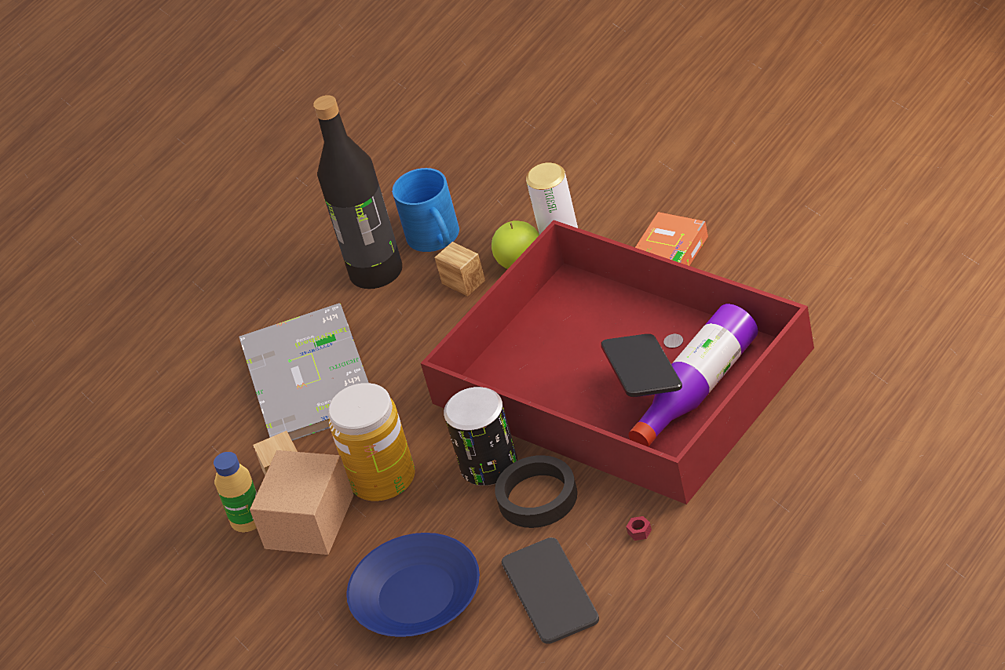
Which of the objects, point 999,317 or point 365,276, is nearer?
point 999,317

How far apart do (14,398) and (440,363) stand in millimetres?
618

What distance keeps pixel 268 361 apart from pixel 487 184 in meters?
0.434

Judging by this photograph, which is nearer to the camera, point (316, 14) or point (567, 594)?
point (567, 594)

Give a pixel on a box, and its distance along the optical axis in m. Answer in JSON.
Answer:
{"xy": [301, 502], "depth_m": 3.330}

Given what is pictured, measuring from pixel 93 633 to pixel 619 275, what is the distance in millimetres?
843

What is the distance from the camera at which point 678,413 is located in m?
3.379

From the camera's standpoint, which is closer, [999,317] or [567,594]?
[567,594]

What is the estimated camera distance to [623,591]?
3.227 m

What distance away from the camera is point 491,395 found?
3352mm

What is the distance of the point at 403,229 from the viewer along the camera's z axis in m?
3.748

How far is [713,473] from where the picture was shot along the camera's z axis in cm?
333.6

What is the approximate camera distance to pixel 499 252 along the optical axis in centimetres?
364.2

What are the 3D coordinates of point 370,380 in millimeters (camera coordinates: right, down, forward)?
(-175, 60, 3577)

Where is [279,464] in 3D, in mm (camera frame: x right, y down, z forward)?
(-279, 163, 3385)

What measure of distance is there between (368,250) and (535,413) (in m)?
0.415

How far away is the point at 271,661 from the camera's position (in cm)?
325.3

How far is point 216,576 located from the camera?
11.067ft
